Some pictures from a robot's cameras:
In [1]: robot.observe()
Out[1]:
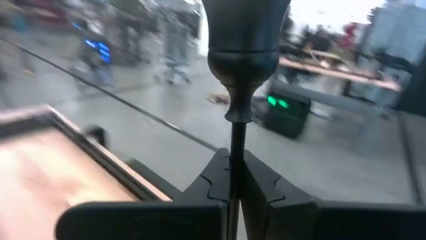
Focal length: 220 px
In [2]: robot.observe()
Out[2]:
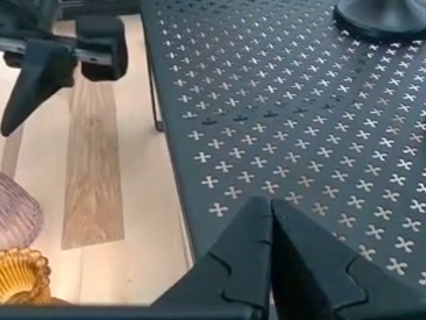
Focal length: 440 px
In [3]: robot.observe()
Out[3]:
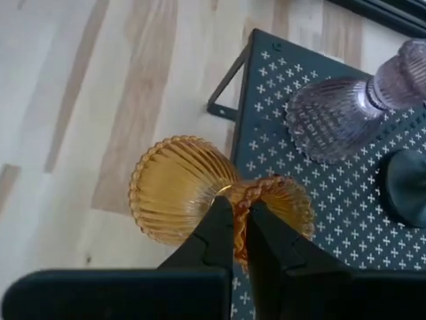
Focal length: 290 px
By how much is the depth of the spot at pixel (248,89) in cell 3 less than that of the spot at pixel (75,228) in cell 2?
0.13 metres
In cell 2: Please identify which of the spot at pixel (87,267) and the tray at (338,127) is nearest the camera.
the tray at (338,127)
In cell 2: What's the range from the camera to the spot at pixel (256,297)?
0.06 metres
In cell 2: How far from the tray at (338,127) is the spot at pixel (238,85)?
0.06 metres
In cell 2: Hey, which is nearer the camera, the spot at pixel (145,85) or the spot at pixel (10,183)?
the spot at pixel (10,183)
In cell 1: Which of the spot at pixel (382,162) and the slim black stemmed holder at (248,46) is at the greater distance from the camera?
the spot at pixel (382,162)
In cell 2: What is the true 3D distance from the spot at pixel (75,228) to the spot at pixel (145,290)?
0.08 metres
